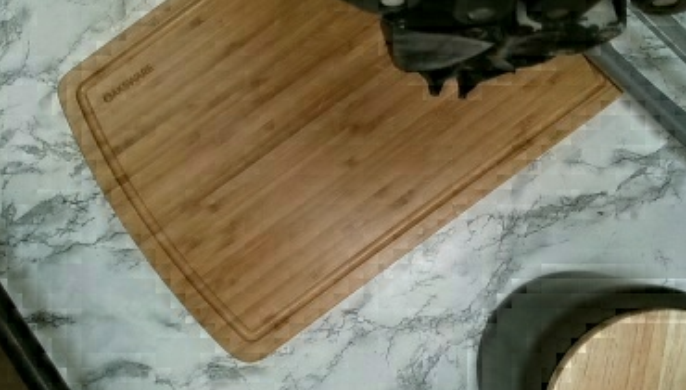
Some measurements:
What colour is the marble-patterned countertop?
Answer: It is white with grey veins.
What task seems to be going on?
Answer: Unclear; perhaps handling items on a kitchen counter.
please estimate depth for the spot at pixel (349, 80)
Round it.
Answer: approximately 48 centimetres
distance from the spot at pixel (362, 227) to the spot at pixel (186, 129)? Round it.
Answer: approximately 17 centimetres
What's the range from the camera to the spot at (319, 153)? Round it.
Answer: approximately 48 centimetres
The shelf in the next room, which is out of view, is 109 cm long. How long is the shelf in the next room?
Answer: 109 cm.
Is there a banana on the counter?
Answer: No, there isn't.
